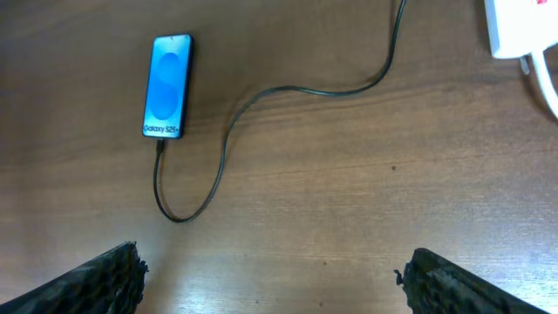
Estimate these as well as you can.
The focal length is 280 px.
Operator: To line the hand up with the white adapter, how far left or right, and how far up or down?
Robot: Right by 0.230 m; up by 0.078 m
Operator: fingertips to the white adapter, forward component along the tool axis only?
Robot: Around 0.225 m
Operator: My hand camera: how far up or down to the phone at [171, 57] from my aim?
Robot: Up by 0.030 m
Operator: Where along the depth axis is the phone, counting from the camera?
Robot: Around 0.431 m
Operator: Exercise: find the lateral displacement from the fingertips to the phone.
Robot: Left by 0.163 m
